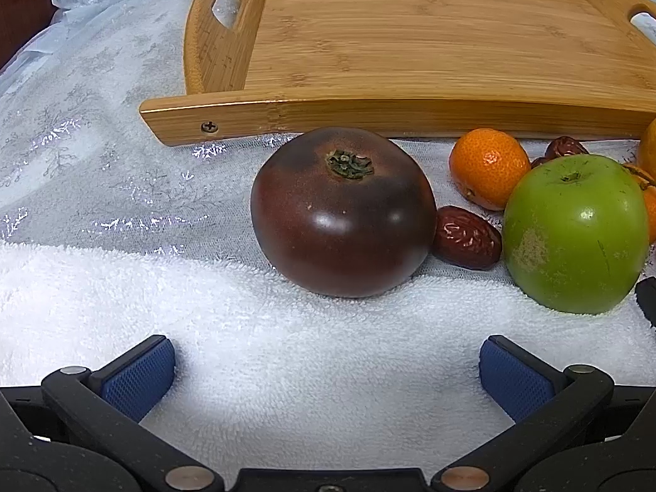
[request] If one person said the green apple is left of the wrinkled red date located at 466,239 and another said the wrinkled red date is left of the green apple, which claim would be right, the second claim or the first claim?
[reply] The second claim
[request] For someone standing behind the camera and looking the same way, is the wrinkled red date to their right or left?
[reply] Right
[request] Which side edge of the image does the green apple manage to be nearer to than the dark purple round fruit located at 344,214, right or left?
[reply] Right
